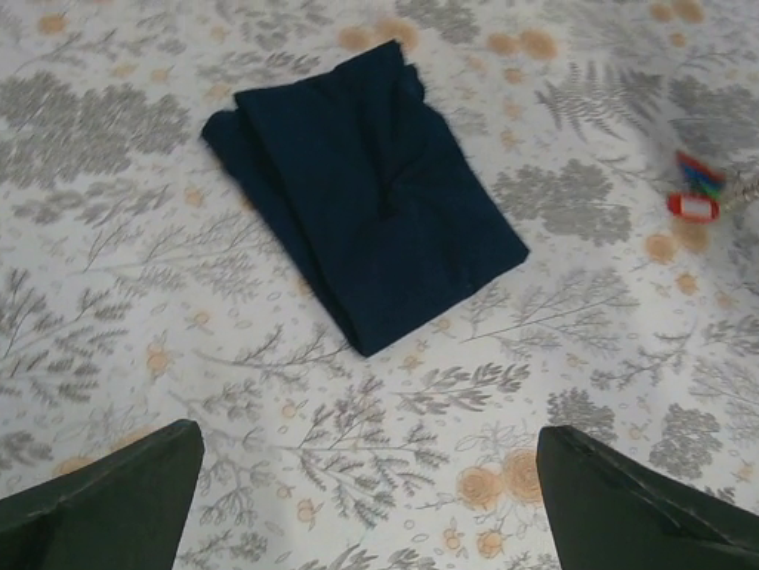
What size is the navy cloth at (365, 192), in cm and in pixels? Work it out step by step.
True size ≈ 21.0 cm
Endpoints: (297, 84), (441, 313)
Apparent size = √((441 − 297)² + (313 − 84)²) = 271 px
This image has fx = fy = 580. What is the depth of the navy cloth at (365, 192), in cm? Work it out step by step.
Depth = focal length × true size / apparent size = 580 × 21.0 / 271 = 44.9 cm
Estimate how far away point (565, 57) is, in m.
0.564
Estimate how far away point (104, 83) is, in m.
0.445
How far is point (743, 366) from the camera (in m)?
0.483
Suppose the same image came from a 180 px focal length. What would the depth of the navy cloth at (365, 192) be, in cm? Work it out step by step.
Depth = focal length × true size / apparent size = 180 × 21.0 / 271 = 13.9 cm
